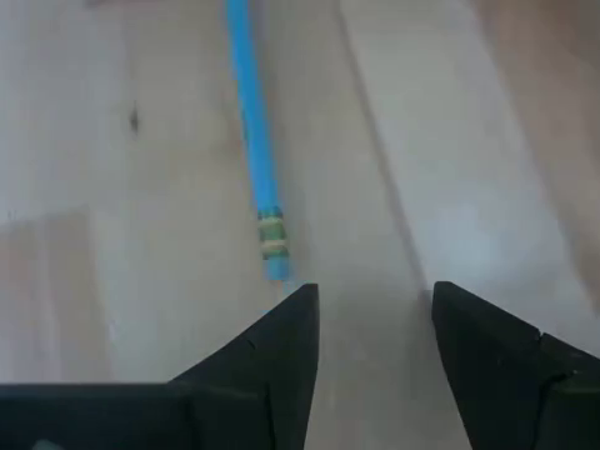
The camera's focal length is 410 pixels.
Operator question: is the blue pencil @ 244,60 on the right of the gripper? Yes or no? No
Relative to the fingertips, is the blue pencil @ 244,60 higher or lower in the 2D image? Higher
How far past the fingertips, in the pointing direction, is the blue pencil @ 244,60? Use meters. Approx. 0.055 meters
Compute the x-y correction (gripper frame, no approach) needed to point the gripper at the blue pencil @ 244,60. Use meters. Left: 0.043 meters, then up: 0.060 meters
